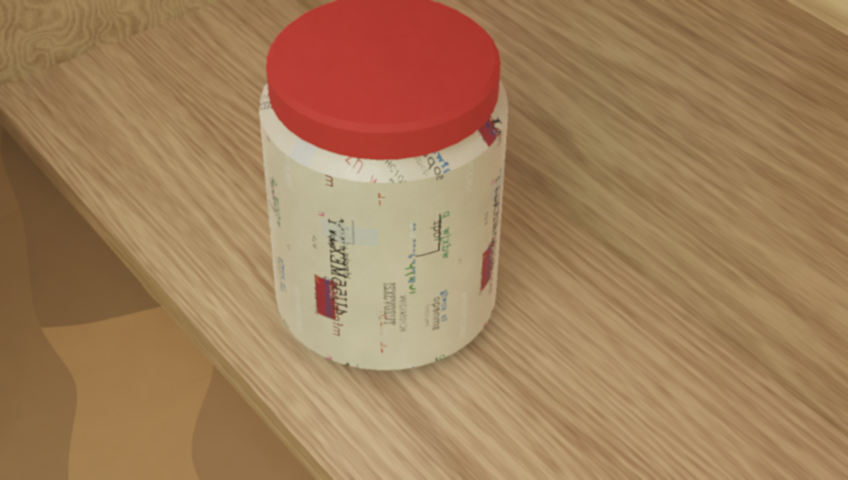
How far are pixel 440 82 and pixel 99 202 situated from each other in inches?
7.84

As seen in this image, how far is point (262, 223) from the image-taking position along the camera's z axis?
57.5 cm

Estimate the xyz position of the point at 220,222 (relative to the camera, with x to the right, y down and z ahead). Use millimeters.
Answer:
(-86, -7, 576)

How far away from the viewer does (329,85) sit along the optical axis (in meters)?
0.450

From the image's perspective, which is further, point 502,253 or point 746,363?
point 502,253

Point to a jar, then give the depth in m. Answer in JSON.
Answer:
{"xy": [384, 179], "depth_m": 0.445}

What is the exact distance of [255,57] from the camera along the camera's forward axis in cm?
66.4

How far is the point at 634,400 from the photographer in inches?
19.91

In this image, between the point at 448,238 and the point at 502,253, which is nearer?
the point at 448,238

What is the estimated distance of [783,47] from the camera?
438 mm

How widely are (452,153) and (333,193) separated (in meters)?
0.042

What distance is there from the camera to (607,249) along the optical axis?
566 millimetres

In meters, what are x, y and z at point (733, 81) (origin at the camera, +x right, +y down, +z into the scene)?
(0.105, -0.054, 0.463)

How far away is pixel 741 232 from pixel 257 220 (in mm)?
204

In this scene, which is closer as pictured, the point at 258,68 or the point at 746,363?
the point at 746,363

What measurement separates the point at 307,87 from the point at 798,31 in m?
0.159

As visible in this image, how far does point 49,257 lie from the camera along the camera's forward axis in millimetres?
576

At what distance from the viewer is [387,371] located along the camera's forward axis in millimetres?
515
